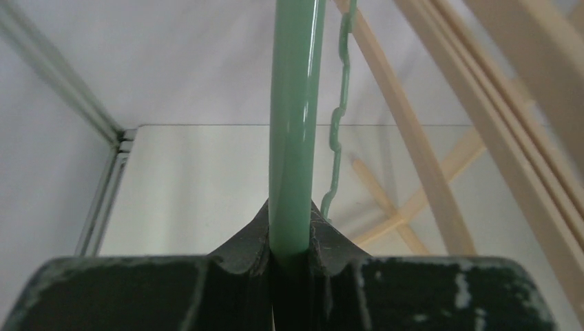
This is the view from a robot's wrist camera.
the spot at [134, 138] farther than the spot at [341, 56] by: 16.2 cm.
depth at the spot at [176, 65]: 49.0 cm.
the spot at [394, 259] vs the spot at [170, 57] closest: The spot at [394, 259].
